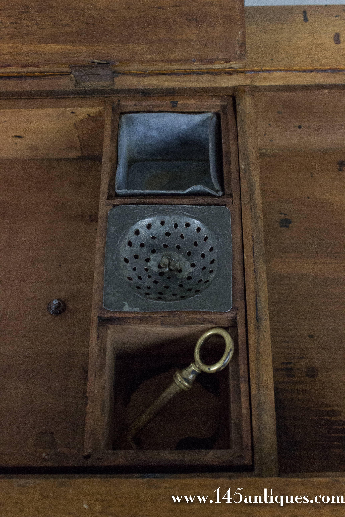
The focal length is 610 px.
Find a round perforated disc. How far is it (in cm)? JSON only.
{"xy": [168, 245], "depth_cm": 33.8}
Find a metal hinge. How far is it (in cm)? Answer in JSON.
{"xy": [92, 75], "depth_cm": 34.3}
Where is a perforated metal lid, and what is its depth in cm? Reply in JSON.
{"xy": [168, 258], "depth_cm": 32.8}
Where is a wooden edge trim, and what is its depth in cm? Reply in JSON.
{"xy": [257, 291], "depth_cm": 30.0}
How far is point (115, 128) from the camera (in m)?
0.34
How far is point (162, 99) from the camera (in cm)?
34.8
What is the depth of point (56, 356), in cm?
33.0
